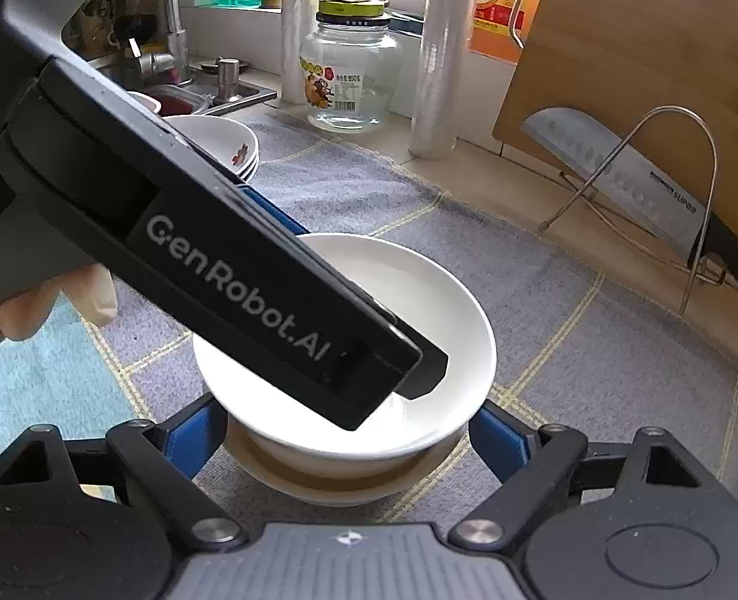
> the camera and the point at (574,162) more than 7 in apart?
Yep
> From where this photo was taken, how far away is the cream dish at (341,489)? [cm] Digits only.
12.5
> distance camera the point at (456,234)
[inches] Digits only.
13.7
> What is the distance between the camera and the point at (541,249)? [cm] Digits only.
34.4
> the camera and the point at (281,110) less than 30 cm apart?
Nope
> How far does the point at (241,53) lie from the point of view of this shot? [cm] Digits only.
66.8
